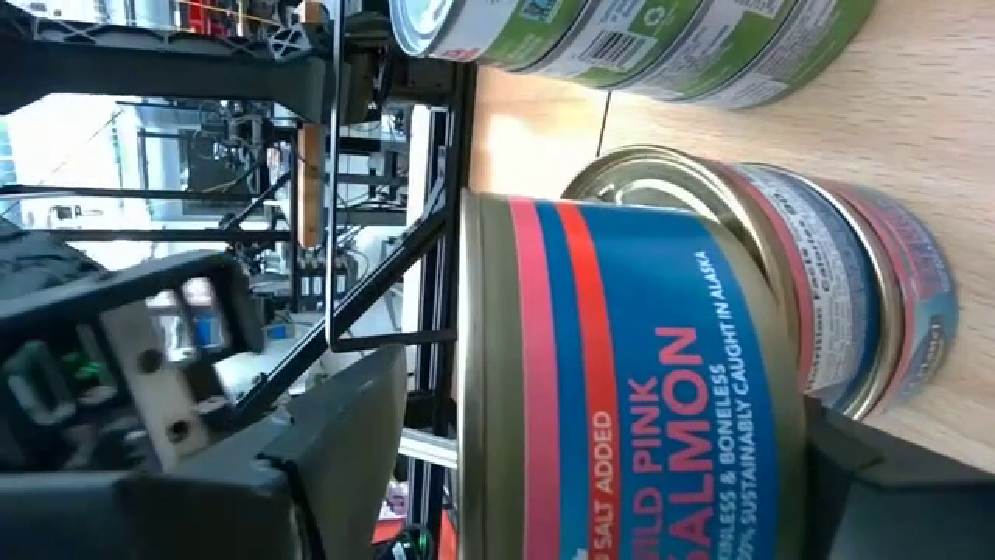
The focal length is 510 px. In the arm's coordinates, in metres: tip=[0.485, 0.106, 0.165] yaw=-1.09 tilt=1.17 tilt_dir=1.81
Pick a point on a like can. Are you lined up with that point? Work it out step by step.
Like can: at (848, 288)
Where the gripper would land if it went straight down: (883, 322)
Error right in the picture ≈ 0.020 m (measured parallel to the ground, though from here the point appears left of the landing spot)
Error up in the picture ≈ 0.017 m
Picture right, in the arm's axes = (cos(yaw), sin(yaw)) = (cos(-1.09), sin(-1.09)) = (0.462, -0.887)
Picture up, in the arm's axes = (-sin(yaw), cos(yaw)) = (0.887, 0.462)
Move = error right × picture right + error up × picture up = 0.020 × (0.462, -0.887) + 0.017 × (0.887, 0.462) = (0.024, -0.010) m
Target = tip + move = (0.485, 0.106) + (0.024, -0.010) = (0.509, 0.096) m
Length of the move = √(0.024² + (-0.010)²) = 0.026 m
Lined up (within 0.02 m)? 0.026 ≥ 0.02, so no
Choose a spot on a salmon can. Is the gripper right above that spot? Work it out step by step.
Salmon can: at (630, 389)
Where the gripper would land if it went straight down: (883, 322)
Error right in the picture ≈ 0.040 m (measured parallel to the ground, though from here the point appears left of the landing spot)
Error up in the picture ≈ 0.010 m (measured parallel to the ground, though from here the point appears below the landing spot)
Picture right, in the arm's axes = (cos(yaw), sin(yaw)) = (cos(-1.09), sin(-1.09)) = (0.462, -0.887)
Picture up, in the arm's axes = (-sin(yaw), cos(yaw)) = (0.887, 0.462)
Move = error right × picture right + error up × picture up = 0.040 × (0.462, -0.887) + 0.010 × (0.887, 0.462) = (0.027, -0.031) m
Target = tip + move = (0.485, 0.106) + (0.027, -0.031) = (0.512, 0.075) m
Length of the move = √(0.027² + (-0.031)²) = 0.041 m
Lined up (within 0.02 m)? 0.041 ≥ 0.02, so no
